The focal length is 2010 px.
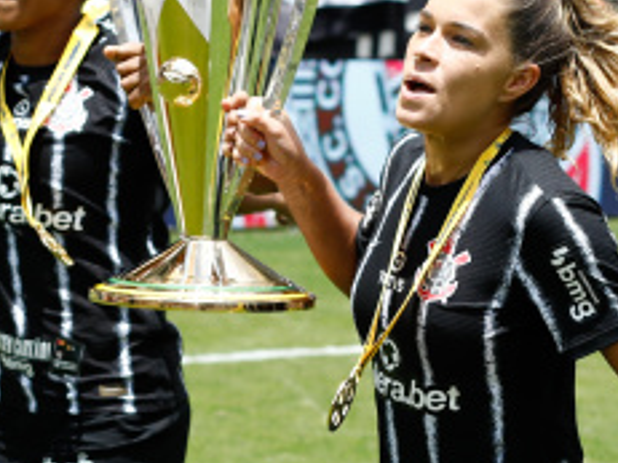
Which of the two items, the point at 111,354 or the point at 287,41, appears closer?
the point at 287,41

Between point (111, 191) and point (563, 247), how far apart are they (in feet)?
5.02

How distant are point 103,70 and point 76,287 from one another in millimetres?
541

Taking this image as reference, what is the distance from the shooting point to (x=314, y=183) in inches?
158

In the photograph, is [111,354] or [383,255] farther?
[111,354]

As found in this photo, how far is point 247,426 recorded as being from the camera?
32.9ft

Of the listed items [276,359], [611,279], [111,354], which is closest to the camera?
[611,279]

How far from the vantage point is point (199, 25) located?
152 inches

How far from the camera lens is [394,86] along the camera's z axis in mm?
17065

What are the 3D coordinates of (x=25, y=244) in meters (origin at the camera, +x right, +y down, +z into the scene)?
(-0.70, 0.03, 4.98)

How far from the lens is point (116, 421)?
4.91 metres

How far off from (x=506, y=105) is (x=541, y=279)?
1.31 ft

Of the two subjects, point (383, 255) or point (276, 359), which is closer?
point (383, 255)

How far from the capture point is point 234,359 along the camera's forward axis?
11.7 metres

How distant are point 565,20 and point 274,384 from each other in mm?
7154

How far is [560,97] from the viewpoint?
411cm

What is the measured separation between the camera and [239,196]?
408 cm

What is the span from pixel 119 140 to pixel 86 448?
752mm

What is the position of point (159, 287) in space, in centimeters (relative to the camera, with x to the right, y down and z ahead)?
(-28, 11, 385)

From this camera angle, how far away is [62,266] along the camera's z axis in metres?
4.93

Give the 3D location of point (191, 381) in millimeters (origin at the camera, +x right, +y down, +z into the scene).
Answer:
(-642, 818, 11074)

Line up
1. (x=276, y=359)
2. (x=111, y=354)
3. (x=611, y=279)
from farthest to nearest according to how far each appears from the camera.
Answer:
(x=276, y=359), (x=111, y=354), (x=611, y=279)

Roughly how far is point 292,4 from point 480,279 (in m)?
0.65
